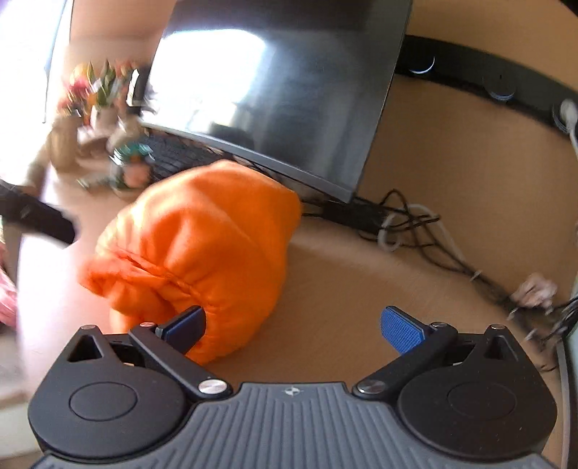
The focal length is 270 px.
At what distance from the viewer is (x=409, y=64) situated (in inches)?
14.48

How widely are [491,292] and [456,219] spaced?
14.0 cm

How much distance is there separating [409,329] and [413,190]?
1.327 ft

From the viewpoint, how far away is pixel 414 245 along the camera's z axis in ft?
1.425

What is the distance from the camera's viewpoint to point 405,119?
0.419m

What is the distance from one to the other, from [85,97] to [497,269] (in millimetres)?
1367

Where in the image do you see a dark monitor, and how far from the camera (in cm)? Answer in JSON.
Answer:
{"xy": [275, 94], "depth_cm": 39.2}

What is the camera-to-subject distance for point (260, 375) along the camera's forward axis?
0.188 m

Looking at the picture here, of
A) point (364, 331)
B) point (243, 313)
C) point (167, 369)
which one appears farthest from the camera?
point (364, 331)

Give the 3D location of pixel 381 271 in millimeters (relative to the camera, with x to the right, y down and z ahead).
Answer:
(121, 32, 359)

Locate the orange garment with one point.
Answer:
[202, 245]

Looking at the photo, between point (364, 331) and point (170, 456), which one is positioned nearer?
point (170, 456)

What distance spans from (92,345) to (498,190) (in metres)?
0.509

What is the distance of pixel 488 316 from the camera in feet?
1.012

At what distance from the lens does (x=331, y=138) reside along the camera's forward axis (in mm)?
335

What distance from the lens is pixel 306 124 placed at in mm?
361

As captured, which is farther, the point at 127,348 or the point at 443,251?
the point at 443,251

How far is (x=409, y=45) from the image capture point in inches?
13.96

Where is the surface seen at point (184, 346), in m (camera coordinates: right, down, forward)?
(-0.046, 0.042, 0.102)
